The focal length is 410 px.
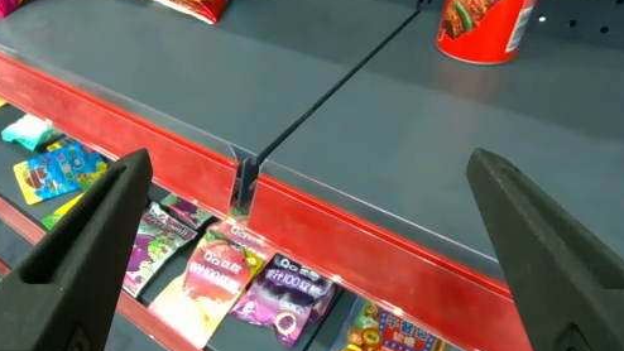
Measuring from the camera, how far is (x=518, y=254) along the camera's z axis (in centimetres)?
10.3

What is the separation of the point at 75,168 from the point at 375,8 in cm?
69.8

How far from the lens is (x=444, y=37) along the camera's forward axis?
36.5 cm

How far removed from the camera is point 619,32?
0.386 meters

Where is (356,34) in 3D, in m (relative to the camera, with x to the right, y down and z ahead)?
(0.042, -0.131, 0.396)

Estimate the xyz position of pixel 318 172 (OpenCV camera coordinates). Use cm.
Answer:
(0.4, -0.2, 24.6)

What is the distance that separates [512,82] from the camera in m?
0.342

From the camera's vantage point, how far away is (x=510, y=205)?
106 mm

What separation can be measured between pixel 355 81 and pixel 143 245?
0.523 m

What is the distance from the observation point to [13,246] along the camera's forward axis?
116.4cm

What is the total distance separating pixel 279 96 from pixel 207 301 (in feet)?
1.433

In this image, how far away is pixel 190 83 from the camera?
32.0 centimetres

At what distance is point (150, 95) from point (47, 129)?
756 millimetres

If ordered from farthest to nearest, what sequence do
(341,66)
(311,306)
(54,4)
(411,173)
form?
(311,306) > (54,4) > (341,66) > (411,173)

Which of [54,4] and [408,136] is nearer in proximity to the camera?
[408,136]

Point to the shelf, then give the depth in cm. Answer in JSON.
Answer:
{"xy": [378, 166], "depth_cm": 25.5}

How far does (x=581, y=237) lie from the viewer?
0.092 metres
